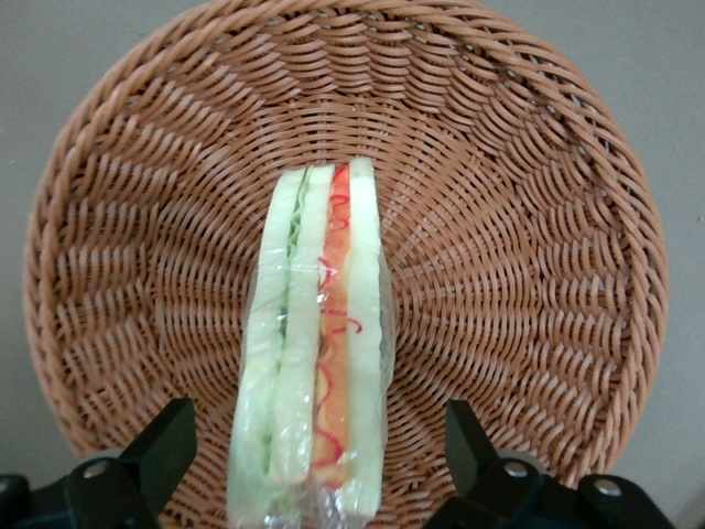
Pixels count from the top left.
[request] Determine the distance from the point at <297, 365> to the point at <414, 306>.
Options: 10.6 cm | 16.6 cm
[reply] 10.6 cm
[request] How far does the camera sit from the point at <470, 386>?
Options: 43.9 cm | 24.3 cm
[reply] 24.3 cm
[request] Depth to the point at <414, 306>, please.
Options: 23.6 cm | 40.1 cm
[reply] 23.6 cm
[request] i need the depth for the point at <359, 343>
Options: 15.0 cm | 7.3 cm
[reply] 15.0 cm
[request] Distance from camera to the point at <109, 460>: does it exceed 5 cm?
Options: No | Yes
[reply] Yes
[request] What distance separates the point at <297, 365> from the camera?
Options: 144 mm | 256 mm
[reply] 144 mm
